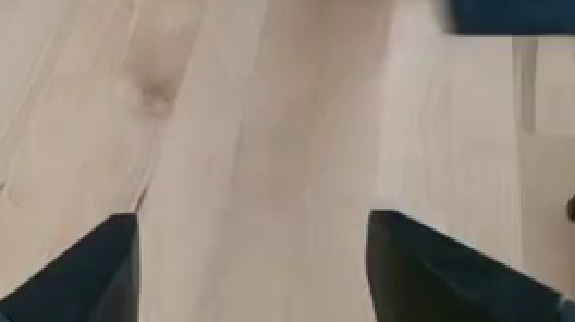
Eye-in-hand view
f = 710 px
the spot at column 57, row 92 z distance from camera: 486 mm.
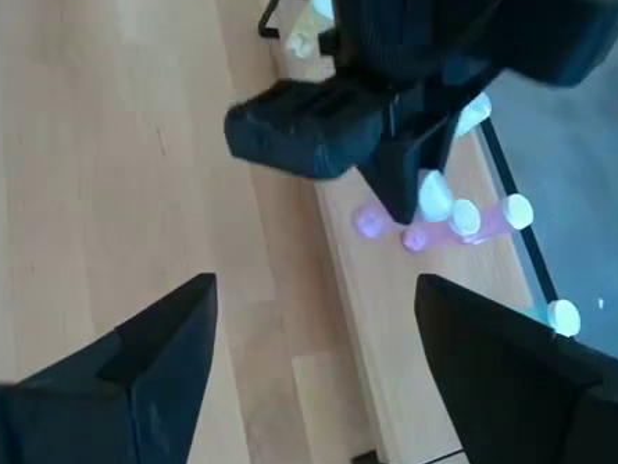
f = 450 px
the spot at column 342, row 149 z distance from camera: 152 mm.
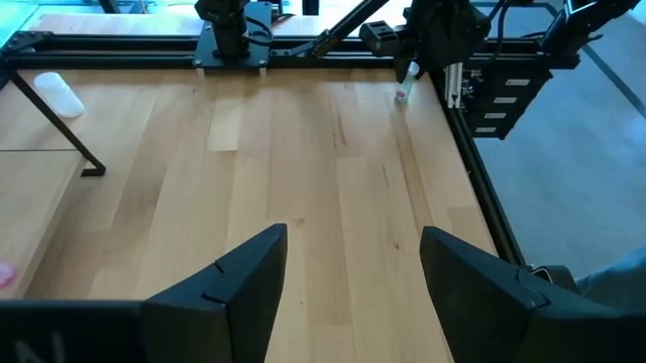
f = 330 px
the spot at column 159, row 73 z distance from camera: 568 mm.
